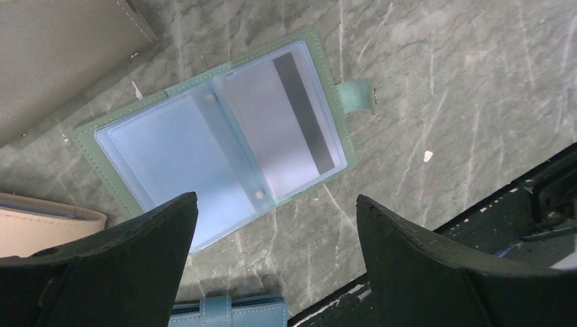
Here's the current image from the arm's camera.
**Suppose the image were accidentally flipped top-to-bottom. On which side of centre would the leather wallet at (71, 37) then be, right or left? Return JSON.**
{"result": "left"}

**Would the leather wallet appear on the left or right if this photo were shown unmirrored? Return JSON.**
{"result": "left"}

